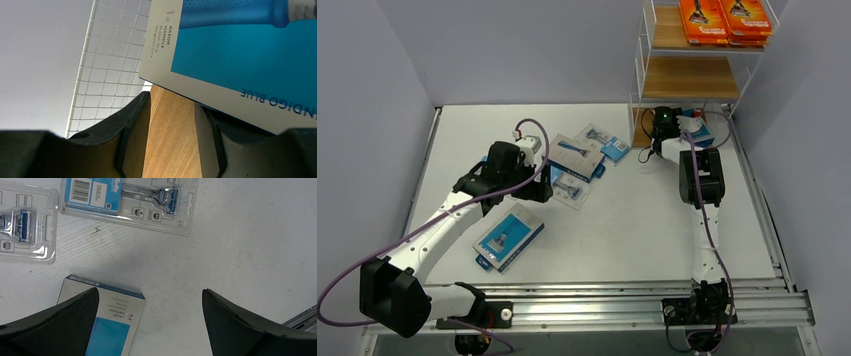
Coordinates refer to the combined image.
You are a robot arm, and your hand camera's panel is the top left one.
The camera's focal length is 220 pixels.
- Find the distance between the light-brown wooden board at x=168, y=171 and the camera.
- 175 millimetres
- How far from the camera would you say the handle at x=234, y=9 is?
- 94 millimetres
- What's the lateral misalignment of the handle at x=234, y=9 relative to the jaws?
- right by 30 millimetres
